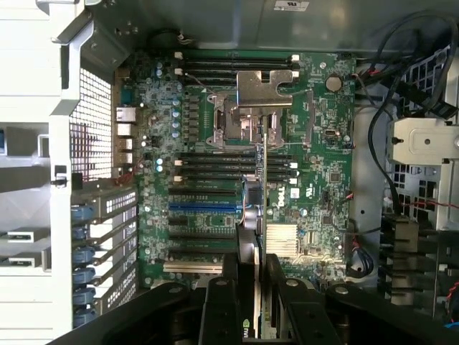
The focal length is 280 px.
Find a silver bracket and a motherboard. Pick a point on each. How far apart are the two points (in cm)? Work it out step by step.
Silver bracket: pixel (418, 141), depth ≈ 28.7 cm
Motherboard: pixel (199, 141), depth ≈ 37.3 cm
Offset across the image ≈ 23.3 cm
Depth offset = 37.3 - 28.7 = 8.6 cm
Total distance = sqrt(offset across the image^2 + depth offset^2) = sqrt(23.3^2 + 8.6^2) = 24.8 cm
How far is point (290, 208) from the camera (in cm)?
37.7
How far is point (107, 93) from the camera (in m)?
0.323
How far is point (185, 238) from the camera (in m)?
0.379
